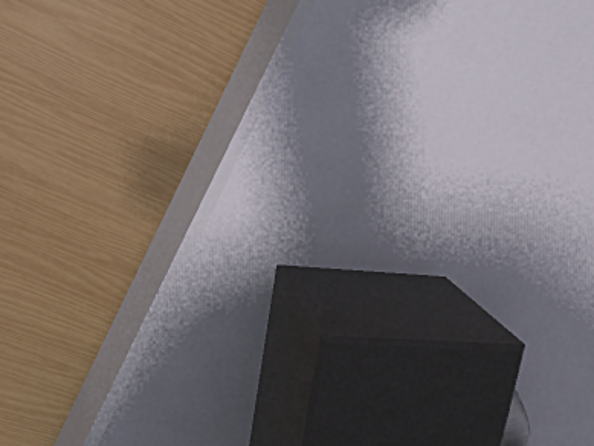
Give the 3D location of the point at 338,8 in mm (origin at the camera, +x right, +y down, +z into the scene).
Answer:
(7, -35, 129)

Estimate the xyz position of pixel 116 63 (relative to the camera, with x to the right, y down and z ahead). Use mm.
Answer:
(-161, -143, 704)

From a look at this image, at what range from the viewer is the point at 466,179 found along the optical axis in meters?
0.14

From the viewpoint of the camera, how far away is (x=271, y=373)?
13.6 cm

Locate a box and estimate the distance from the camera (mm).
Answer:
[371, 431], 116 mm

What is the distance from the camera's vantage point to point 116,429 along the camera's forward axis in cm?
14.1

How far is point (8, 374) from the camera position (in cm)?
76.2

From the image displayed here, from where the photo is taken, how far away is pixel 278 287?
0.14 metres

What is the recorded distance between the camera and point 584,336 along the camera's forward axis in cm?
15.9

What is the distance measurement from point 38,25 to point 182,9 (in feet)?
0.41

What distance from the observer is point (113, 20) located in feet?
2.27

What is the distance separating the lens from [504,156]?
143 mm

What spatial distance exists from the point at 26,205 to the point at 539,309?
2.098 ft
